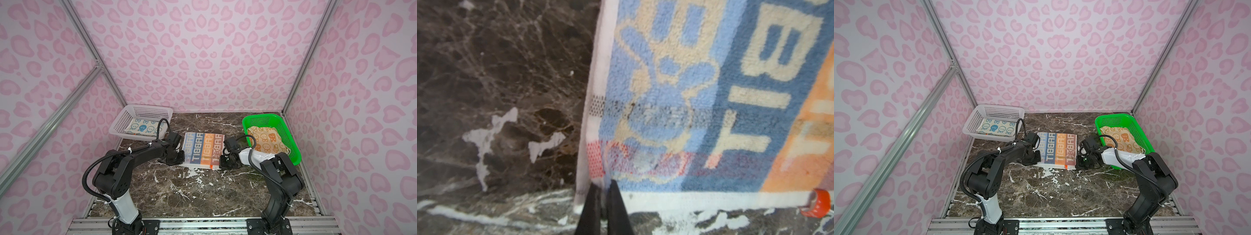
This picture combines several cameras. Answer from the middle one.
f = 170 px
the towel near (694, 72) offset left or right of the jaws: Right: 4.7 cm.
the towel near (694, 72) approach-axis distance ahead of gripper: 1.8 cm.
